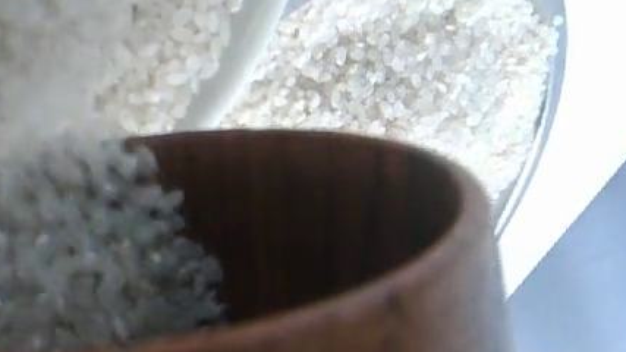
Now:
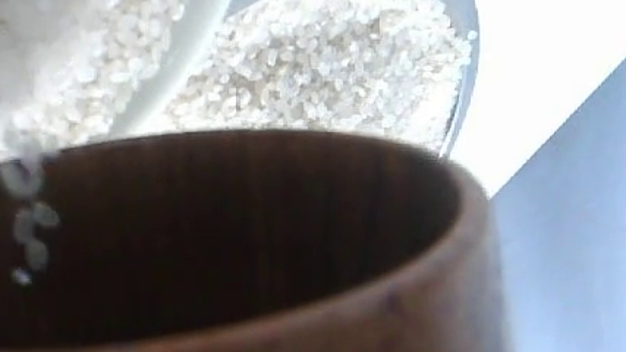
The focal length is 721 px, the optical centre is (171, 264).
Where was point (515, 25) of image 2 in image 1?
[598, 16]
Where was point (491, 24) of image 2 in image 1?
[573, 16]
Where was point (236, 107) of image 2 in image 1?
[305, 111]
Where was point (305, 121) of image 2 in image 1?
[382, 121]
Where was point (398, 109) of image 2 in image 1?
[483, 105]
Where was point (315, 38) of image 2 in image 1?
[387, 33]
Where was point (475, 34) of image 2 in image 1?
[561, 19]
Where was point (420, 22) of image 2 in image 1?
[499, 11]
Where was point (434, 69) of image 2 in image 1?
[519, 61]
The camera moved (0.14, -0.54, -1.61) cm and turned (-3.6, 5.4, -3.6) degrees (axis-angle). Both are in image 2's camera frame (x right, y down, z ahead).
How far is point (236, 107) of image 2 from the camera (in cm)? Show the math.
In image 1: (305, 111)
Lens distortion: small
Without the rotation = (305, 111) rotated by (3.6, -5.4, 3.6) degrees = (248, 72)
Parallax in y = 72 - 107 = -35 px
Pixels from centre = 72 - 264 = -192 px
Depth = (focal length * move down - pixels from centre * move ahead) / parallax = (721 * (-0.54) - (-192) * (-1.61)) / (-35) = (-389.34 - 309.12) / (-35) = -698.46 / (-35) = 20.0 cm
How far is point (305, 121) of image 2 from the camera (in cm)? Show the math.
In image 1: (382, 121)
Lens distortion: small
Without the rotation = (382, 121) rotated by (3.6, -5.4, 3.6) degrees = (322, 89)
Parallax in y = 89 - 121 = -32 px
Pixels from centre = 89 - 264 = -175 px
Depth = (focal length * move down - pixels from centre * move ahead) / parallax = (721 * (-0.54) - (-175) * (-1.61)) / (-32) = (-389.34 - 281.75) / (-32) = -671.09 / (-32) = 21.0 cm
